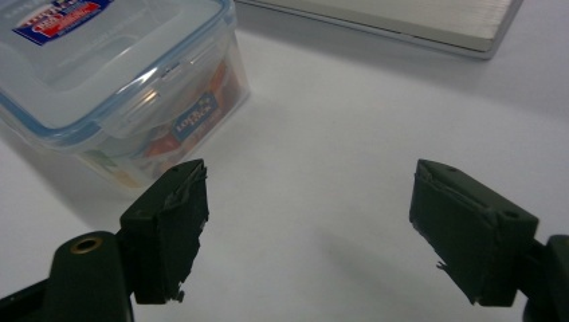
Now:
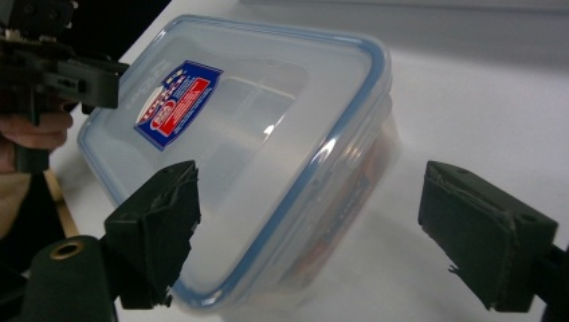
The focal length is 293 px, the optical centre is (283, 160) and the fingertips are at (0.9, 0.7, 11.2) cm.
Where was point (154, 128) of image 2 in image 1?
[37, 31]
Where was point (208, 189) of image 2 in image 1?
[73, 75]
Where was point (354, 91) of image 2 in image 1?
[206, 18]
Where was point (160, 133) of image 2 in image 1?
[42, 34]
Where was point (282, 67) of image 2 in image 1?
[161, 2]
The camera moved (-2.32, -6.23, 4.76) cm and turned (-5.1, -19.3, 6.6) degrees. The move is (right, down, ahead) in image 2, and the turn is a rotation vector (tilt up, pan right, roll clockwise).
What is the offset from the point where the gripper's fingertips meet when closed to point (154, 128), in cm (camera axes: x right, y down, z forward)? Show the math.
Match in image 1: (37, 31)
Lens distortion: small
Without the rotation = (37, 31) rotated by (5.1, 19.3, -6.6) degrees = (155, 47)
Disparity in y = 47 - 128 = -81 px
Pixels from centre = 47 - 160 = -113 px
Depth = (focal length × move down - pixels from centre × move ahead) / disparity = (293 × (-6.23) - (-113) × 4.76) / (-81) = (-1825.39 - (-537.88)) / (-81) = -1287.51 / (-81) = 15.9 cm
Right of the camera = (x - centre x) × depth / focal length = (154 - 283) × 15.9 / 293 = -7.0 cm
Down from the camera = (y - centre y) × depth / focal length = (128 - 160) × 15.9 / 293 = -1.7 cm
Offset = (right, down, depth) - fingertips = (-7.0, -1.7, 15.9) - (0.9, 0.7, 11.2) = (-7.9, -2.4, 4.7) cm
If I closed now, would that point be between the fingertips? no
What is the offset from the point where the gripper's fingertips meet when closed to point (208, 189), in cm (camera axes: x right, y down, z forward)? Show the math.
Match in image 1: (73, 75)
Lens distortion: small
Without the rotation = (73, 75) rotated by (5.1, 19.3, -6.6) degrees = (186, 78)
Disparity in y = 78 - 189 = -111 px
Pixels from centre = 78 - 160 = -82 px
Depth = (focal length × move down - pixels from centre × move ahead) / disparity = (293 × (-6.23) - (-82) × 4.76) / (-111) = (-1825.39 - (-390.32)) / (-111) = -1435.07 / (-111) = 12.9 cm
Right of the camera = (x - centre x) × depth / focal length = (208 - 283) × 12.9 / 293 = -3.3 cm
Down from the camera = (y - centre y) × depth / focal length = (189 - 160) × 12.9 / 293 = 1.3 cm
Offset = (right, down, depth) - fingertips = (-3.3, 1.3, 12.9) - (0.9, 0.7, 11.2) = (-4.2, 0.6, 1.7) cm
If I closed now, would that point be between the fingertips? maybe
